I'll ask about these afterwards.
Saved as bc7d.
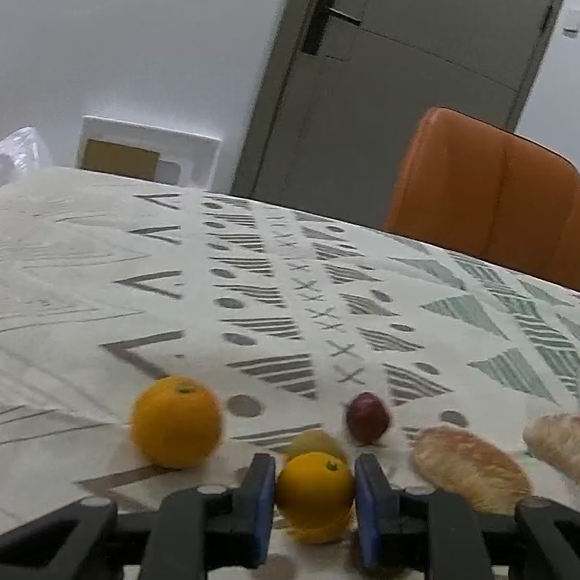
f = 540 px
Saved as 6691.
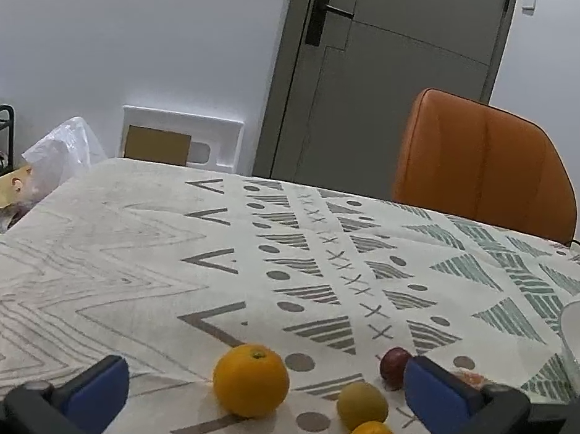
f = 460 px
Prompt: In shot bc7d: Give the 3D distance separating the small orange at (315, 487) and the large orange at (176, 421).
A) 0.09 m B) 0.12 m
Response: A) 0.09 m

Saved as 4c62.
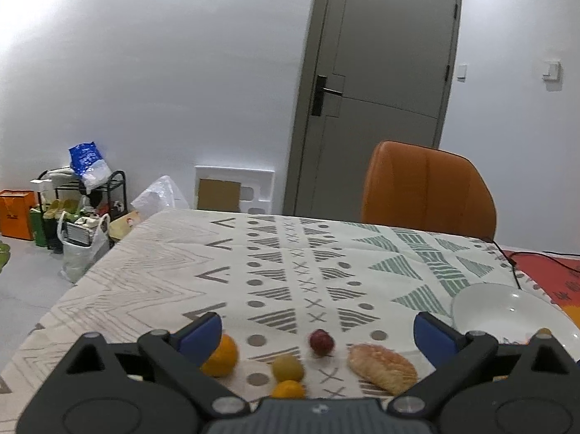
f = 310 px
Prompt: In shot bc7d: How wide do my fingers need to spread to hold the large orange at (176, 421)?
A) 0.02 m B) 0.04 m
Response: B) 0.04 m

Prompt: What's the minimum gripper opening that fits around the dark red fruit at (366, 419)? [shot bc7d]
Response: 0.02 m

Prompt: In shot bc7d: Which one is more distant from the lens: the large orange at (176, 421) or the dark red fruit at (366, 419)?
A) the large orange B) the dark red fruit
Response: B) the dark red fruit

